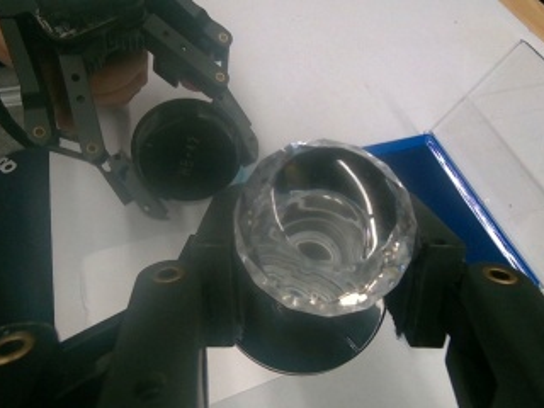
What is the Euclidean distance between the spot at x=446, y=294 and the spot at x=524, y=215?
[A] 0.417 metres
[B] 1.225 metres
[C] 0.715 metres
[D] 0.244 metres

D

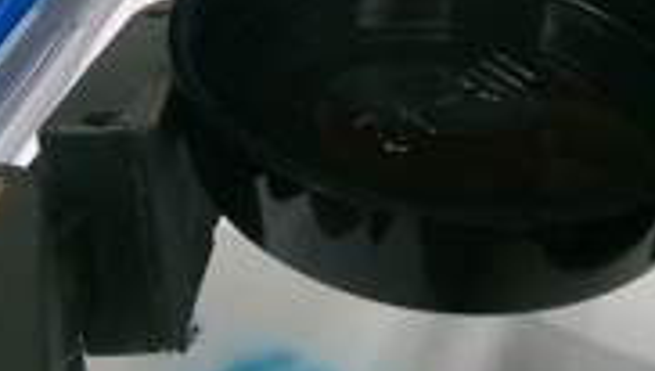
What is the Euclidean distance between the black round cap at x=448, y=131 and the spot at x=16, y=117?
[A] 0.119 metres
[B] 0.205 metres

A

